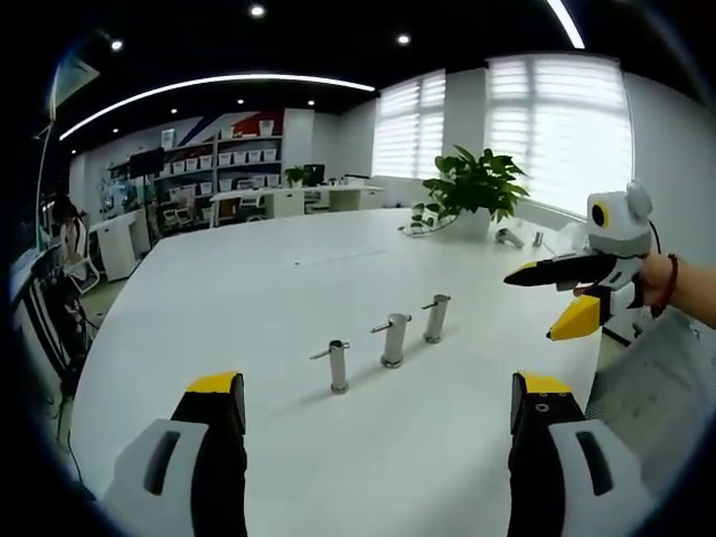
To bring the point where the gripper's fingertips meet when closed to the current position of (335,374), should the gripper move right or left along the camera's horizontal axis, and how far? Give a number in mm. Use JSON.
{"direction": "left", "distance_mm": 42}

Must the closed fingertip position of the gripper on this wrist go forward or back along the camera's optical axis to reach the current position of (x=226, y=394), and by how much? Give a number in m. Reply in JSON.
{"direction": "back", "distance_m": 0.039}

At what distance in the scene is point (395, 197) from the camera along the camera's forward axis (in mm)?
3828

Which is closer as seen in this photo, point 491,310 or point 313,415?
point 313,415

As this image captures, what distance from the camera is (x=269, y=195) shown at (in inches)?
118.12

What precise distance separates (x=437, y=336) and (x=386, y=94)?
467.1cm

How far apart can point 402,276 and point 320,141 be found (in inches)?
217.94

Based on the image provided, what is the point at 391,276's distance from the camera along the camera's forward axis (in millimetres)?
493

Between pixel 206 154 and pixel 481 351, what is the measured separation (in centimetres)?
541.7

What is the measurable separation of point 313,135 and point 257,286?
5.535 metres

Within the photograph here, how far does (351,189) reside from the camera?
3.254 m

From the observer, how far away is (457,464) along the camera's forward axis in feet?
0.474

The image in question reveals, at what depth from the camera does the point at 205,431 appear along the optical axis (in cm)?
5.1

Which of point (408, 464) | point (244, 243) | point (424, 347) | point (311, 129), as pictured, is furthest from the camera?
point (311, 129)

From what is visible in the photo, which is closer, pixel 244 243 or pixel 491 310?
pixel 491 310

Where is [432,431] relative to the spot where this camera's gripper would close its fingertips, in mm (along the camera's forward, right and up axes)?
(66, 50, -89)

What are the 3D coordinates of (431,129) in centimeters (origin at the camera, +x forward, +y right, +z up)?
(291.8, 81.8, 208.9)

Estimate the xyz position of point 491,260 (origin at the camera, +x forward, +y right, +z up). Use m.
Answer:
(0.646, 0.348, 0.039)

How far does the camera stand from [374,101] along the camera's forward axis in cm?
375.2

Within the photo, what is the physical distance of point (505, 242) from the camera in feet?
2.863

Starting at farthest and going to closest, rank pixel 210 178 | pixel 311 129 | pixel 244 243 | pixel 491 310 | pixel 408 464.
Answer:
pixel 311 129 > pixel 210 178 > pixel 244 243 > pixel 491 310 > pixel 408 464

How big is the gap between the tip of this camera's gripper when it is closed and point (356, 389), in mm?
130

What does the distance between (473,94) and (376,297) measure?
10.051 feet

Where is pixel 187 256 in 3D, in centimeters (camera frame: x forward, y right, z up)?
(53.5, -55.0, 4.9)

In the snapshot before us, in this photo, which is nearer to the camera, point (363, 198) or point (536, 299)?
point (536, 299)

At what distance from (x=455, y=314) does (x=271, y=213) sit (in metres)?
3.106

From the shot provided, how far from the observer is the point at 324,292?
1.360ft
